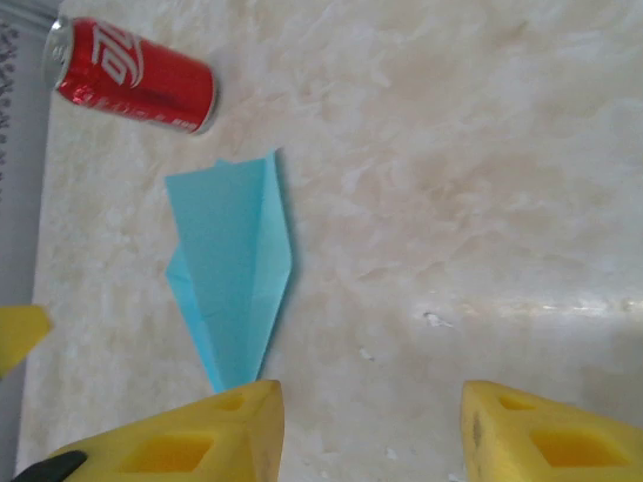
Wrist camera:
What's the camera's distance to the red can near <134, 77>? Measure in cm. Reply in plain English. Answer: The red can near <134, 77> appears at a camera distance of 34.2 centimeters.
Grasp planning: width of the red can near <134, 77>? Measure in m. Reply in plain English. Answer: The estimated width of the red can near <134, 77> is 0.061 meters.
